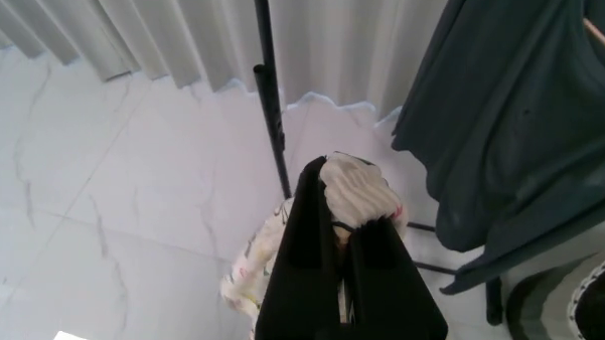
How far would I have to move to get from the point at (x=108, y=197) to the point at (x=290, y=23) in a straight line? Measure in meters. No need to be exact. Answer: 1.0 m
How far would I have to move to get from the point at (x=47, y=121) to the point at (x=1, y=289) in a straight line? Measure in meters. No need to be exact. Answer: 0.7 m
How far would I have to move to get from the point at (x=295, y=81) to the point at (x=9, y=306) in a straight line? Measure in meters. No need to be exact. Answer: 1.3 m
